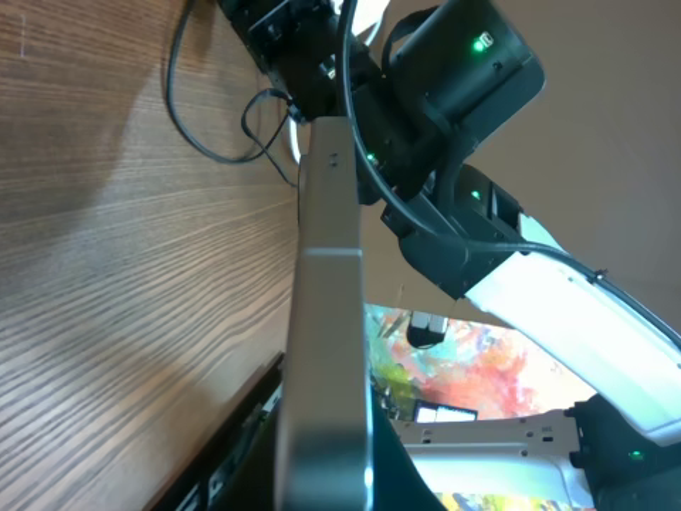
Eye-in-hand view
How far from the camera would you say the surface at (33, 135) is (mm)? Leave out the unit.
211
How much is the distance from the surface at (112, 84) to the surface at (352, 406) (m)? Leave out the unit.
0.256
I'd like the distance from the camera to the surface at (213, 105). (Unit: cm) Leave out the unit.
35.5
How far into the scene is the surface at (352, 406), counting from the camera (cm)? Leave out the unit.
6.6
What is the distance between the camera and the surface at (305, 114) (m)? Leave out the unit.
0.287
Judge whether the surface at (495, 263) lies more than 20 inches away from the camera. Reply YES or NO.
NO
